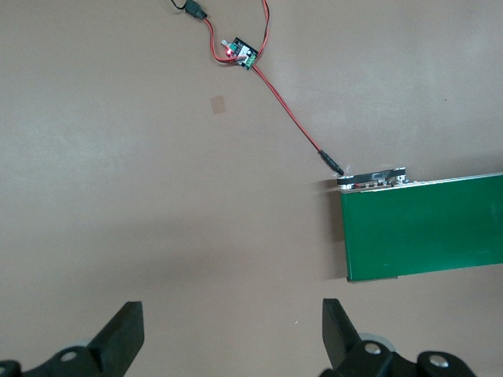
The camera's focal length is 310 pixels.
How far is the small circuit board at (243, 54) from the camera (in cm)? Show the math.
Actual span ≈ 6.5 cm
Edges: (224, 40), (254, 62)
Apparent span = √((254 − 224)² + (62 − 40)²) = 37 px
Distance = focal length × actual span ÷ apparent span = 310 × 6.5 ÷ 37 = 54.5 cm
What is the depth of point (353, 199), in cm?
49.1
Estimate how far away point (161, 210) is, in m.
0.570
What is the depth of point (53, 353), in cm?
61.0
